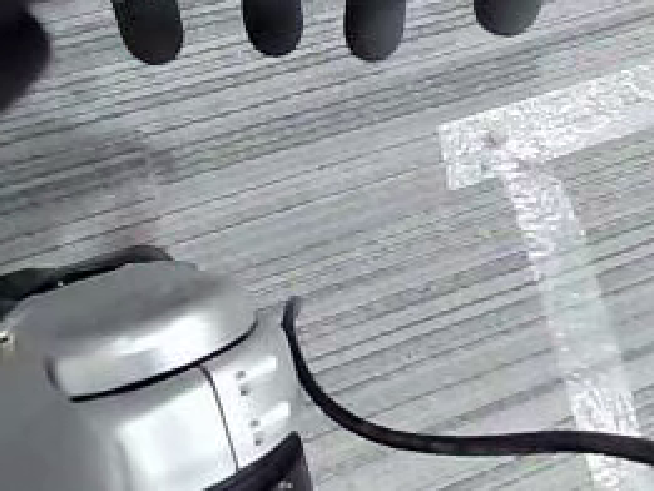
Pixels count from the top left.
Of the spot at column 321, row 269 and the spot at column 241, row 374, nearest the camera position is the spot at column 241, row 374.
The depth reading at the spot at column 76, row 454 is 197 mm.
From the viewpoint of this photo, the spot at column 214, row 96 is 534 mm away.
